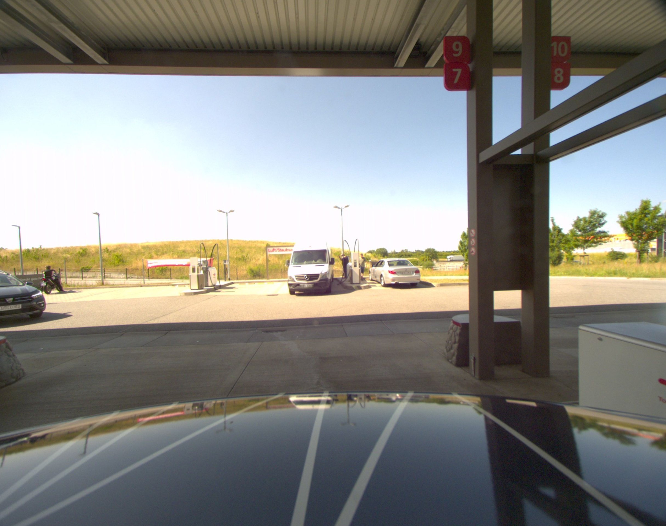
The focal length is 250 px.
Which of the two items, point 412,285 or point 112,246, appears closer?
point 412,285

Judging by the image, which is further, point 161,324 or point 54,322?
point 54,322

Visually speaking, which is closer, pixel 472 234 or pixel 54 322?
pixel 472 234

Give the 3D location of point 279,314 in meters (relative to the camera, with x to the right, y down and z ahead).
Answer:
(-1.75, 1.67, 8.01)

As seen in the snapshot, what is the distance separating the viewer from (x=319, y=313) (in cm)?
786

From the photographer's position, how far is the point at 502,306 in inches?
122

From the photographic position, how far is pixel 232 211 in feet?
56.6

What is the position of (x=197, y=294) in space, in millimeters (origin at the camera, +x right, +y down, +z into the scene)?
(-6591, 1540, 11927)

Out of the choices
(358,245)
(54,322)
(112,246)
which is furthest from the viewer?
(112,246)

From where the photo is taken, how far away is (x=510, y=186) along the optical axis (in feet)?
10.4

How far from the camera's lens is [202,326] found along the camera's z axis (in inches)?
260

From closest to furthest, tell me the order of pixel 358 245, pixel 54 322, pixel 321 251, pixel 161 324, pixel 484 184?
pixel 484 184, pixel 161 324, pixel 54 322, pixel 321 251, pixel 358 245

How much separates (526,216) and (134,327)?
8812 mm

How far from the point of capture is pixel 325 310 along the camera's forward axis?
8.34 m

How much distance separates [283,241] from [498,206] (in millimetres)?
72551

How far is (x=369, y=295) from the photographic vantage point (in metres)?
11.3

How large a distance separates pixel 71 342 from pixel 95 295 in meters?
11.7

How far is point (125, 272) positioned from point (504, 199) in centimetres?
4599

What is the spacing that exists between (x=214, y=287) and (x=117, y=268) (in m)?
34.2

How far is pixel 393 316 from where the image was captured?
281 inches

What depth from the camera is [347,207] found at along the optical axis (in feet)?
58.5

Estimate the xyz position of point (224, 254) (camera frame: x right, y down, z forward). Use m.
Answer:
(-19.61, -1.46, 44.63)

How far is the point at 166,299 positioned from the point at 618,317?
51.9ft
